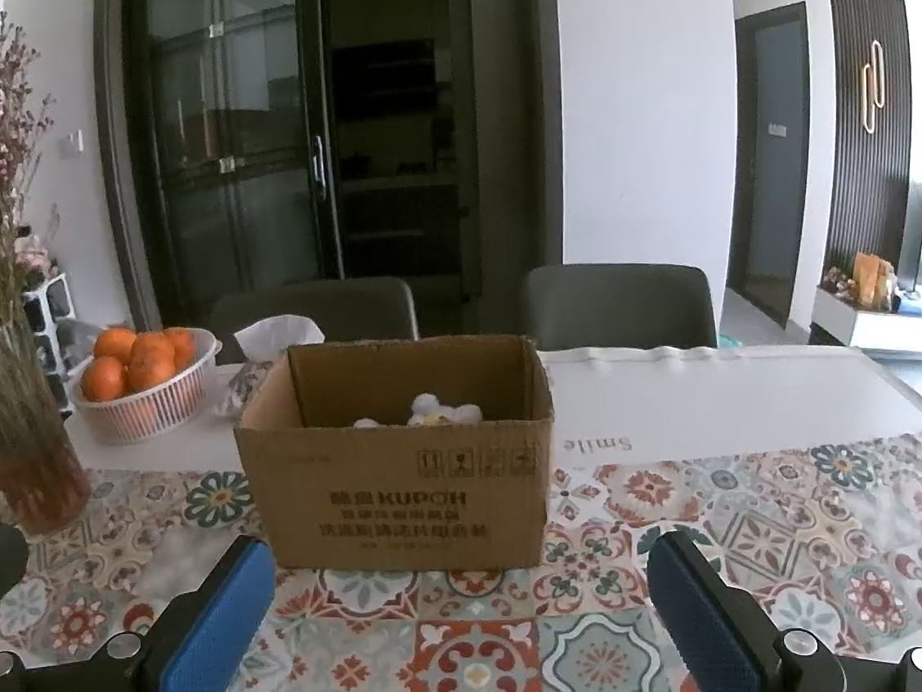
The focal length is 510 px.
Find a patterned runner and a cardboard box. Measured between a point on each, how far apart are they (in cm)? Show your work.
Patterned runner: pixel (476, 660), depth ≈ 33.4 cm
Cardboard box: pixel (401, 488), depth ≈ 36.0 cm
Difference in the image plane ≈ 13.7 cm
Depth difference = 36.0 - 33.4 = 2.6 cm
Distance = √(difference in the image plane² + depth difference²) = √(13.7² + 2.6²) = 13.9 cm
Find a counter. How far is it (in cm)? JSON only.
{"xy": [736, 392], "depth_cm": 64.9}
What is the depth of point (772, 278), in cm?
276.9
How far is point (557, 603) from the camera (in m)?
0.375
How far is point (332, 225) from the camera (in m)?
1.566
